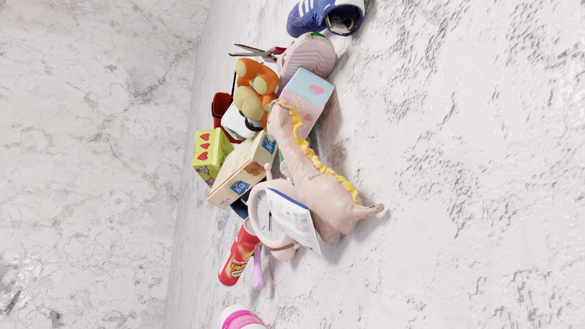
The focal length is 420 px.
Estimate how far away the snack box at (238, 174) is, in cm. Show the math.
Edge pixels: (210, 202), (272, 140)
Physical size across the line of sight ~ 21.6 cm
Apparent size = sqrt((272 - 210)**2 + (202 - 140)**2) = 88 px
Distance from the camera = focal length * physical size / apparent size = 420 * 21.6 / 88 = 103.1 cm
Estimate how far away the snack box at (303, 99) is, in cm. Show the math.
Edge pixels: (332, 84), (299, 137)
Physical size across the line of sight ~ 11.7 cm
Apparent size = sqrt((332 - 299)**2 + (137 - 84)**2) = 62 px
Distance from the camera = focal length * physical size / apparent size = 420 * 11.7 / 62 = 79.3 cm
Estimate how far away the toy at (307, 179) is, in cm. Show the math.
Edge pixels: (271, 105), (378, 213)
Physical size across the line of sight ~ 24.0 cm
Apparent size = sqrt((378 - 271)**2 + (213 - 105)**2) = 152 px
Distance from the camera = focal length * physical size / apparent size = 420 * 24.0 / 152 = 66.3 cm
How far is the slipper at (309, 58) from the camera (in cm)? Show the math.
Edge pixels: (277, 69), (334, 49)
Physical size across the line of sight ~ 12.3 cm
Apparent size = sqrt((334 - 277)**2 + (69 - 49)**2) = 60 px
Distance from the camera = focal length * physical size / apparent size = 420 * 12.3 / 60 = 86.1 cm
